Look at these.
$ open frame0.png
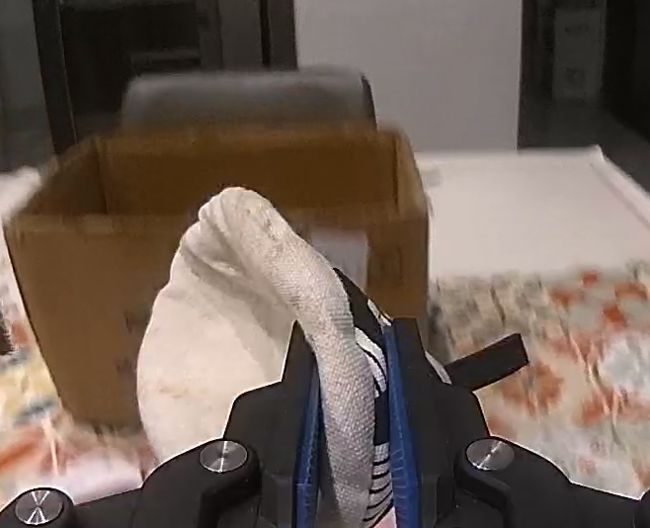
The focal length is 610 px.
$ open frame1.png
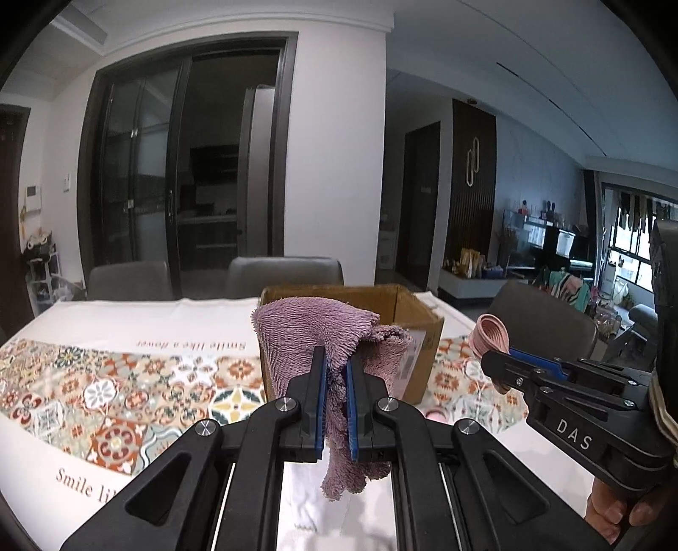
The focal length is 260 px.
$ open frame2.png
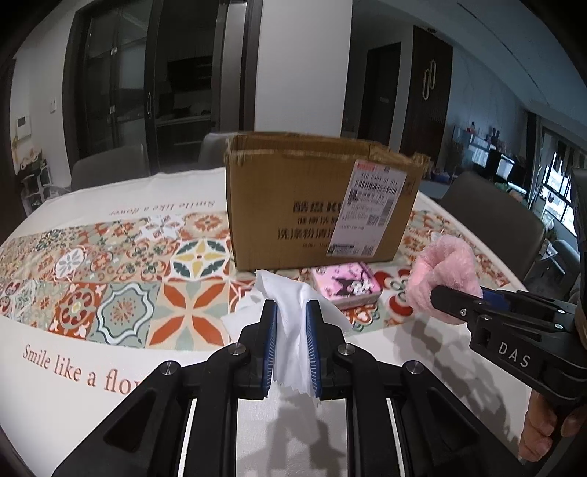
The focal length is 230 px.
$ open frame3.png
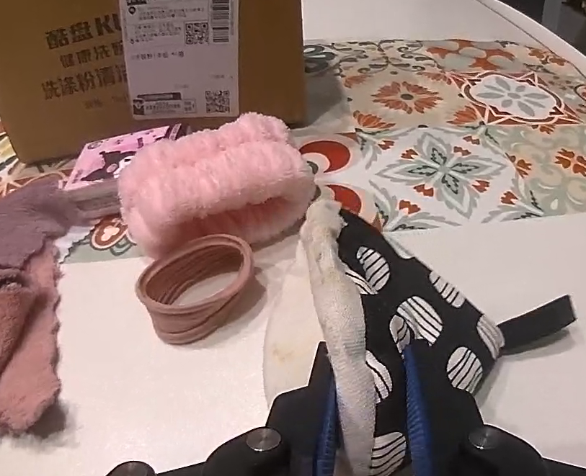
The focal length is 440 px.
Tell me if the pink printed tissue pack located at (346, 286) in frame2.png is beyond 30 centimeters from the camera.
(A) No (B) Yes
(A) No
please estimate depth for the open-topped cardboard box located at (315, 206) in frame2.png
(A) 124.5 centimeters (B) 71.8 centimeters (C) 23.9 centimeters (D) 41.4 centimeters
(C) 23.9 centimeters
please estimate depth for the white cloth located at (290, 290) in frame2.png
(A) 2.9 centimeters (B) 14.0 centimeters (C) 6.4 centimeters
(B) 14.0 centimeters
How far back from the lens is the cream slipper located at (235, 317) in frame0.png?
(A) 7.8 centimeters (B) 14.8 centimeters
(B) 14.8 centimeters
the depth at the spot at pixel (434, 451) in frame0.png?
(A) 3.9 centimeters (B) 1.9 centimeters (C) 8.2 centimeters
(C) 8.2 centimeters
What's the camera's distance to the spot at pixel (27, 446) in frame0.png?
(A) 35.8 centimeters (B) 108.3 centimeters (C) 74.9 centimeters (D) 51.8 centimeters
(A) 35.8 centimeters
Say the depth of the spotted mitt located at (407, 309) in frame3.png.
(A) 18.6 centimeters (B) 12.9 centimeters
(B) 12.9 centimeters
